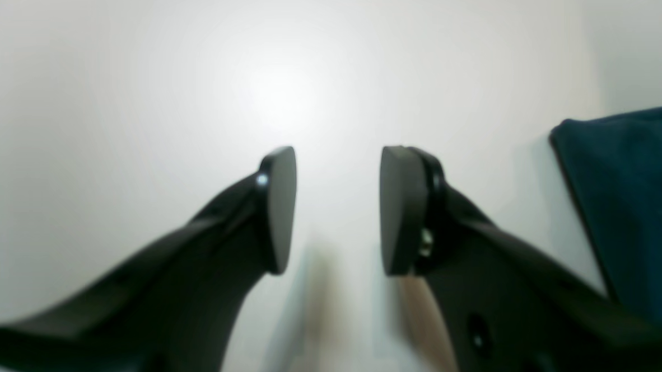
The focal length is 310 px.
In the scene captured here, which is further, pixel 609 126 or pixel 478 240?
pixel 609 126

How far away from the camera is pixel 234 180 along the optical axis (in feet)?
0.554

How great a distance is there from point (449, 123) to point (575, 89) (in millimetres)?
77

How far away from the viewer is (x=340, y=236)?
0.523ft

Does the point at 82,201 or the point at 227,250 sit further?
the point at 82,201

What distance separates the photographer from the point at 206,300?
0.229ft

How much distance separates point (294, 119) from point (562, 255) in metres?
0.159

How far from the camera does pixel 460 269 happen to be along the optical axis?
0.251 feet

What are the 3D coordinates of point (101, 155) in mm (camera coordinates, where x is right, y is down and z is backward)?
(-130, -17, -177)

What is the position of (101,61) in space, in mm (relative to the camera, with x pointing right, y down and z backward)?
(-140, -76, -189)

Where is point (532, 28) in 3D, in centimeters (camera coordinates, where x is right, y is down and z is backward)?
(12.2, -9.6, -17.8)

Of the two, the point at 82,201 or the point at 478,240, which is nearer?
the point at 478,240

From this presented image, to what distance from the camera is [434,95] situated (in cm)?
17.3

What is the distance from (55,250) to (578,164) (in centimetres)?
27.8

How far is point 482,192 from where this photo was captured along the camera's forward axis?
15.9 centimetres

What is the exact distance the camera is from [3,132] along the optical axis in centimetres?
18.3

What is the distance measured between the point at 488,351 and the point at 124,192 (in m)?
0.185

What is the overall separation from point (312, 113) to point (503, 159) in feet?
0.357

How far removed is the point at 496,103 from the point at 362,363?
157 millimetres

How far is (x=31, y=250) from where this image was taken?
16.8cm

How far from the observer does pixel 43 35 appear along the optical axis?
0.642 feet
